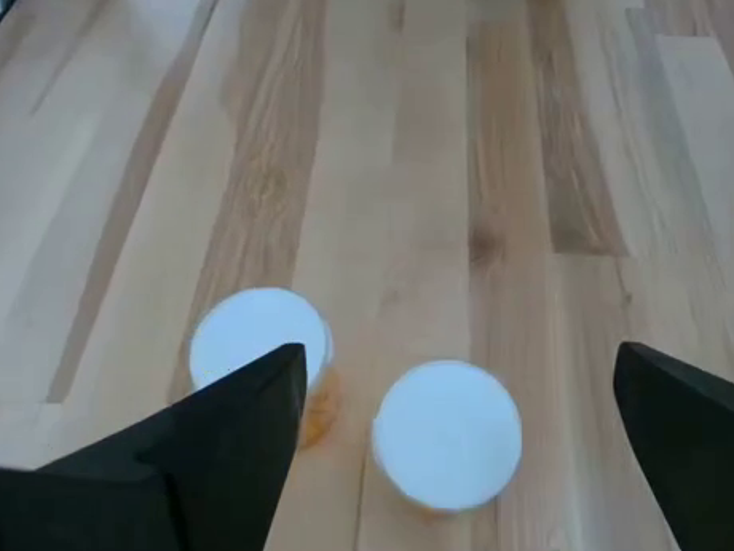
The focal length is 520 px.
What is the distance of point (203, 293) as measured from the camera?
264 mm

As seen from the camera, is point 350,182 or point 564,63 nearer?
point 350,182

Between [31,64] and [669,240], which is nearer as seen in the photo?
[669,240]

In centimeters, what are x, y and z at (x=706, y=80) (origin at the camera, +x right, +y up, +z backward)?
(22.4, 12.9, -32.1)

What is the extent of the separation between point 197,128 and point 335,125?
0.084 m

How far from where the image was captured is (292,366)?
96 mm

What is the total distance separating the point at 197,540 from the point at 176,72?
0.347m

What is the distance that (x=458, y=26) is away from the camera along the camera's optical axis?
1.190 feet

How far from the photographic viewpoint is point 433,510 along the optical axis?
15.0cm

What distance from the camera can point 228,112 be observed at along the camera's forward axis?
0.330 metres

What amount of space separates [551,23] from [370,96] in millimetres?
148

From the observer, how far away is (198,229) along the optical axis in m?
0.285

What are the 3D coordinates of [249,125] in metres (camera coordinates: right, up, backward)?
(-0.070, 0.091, -0.323)

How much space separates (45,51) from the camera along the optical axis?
37.3 cm

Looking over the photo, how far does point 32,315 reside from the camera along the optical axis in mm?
265

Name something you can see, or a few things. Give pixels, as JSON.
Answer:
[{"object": "caps", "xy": [260, 342]}]

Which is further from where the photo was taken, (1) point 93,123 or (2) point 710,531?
(1) point 93,123

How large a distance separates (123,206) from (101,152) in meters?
0.047
